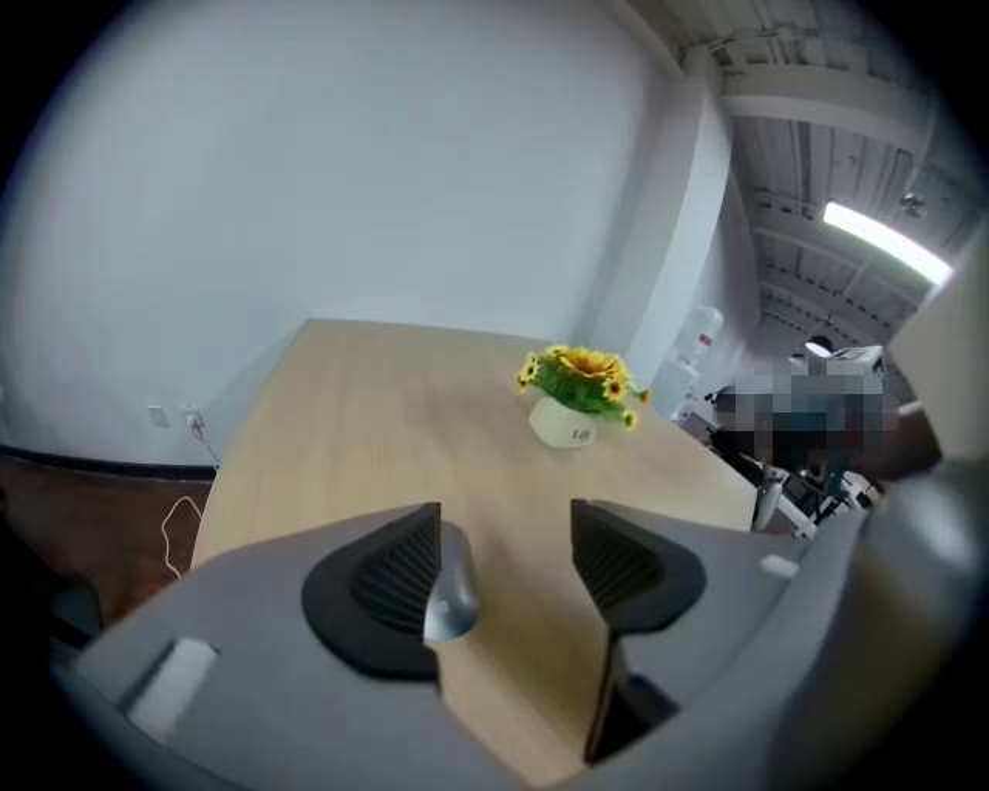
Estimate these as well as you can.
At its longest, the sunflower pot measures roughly 120 mm.
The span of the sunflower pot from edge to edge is 71 mm.
